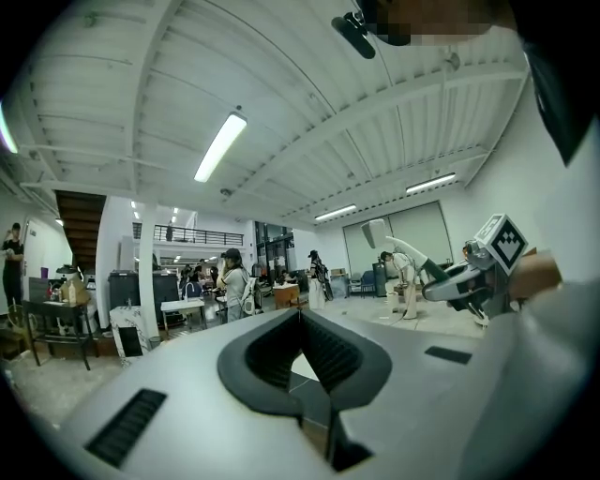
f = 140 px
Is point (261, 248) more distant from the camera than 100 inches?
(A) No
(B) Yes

(B) Yes

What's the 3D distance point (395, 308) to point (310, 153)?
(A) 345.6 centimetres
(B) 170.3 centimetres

(A) 345.6 centimetres

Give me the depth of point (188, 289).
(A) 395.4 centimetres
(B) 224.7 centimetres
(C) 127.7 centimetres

(B) 224.7 centimetres

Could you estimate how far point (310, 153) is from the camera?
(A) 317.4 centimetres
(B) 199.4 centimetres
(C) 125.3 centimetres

(B) 199.4 centimetres

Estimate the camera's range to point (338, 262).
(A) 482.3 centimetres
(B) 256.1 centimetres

(A) 482.3 centimetres

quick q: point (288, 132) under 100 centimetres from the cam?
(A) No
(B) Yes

(A) No

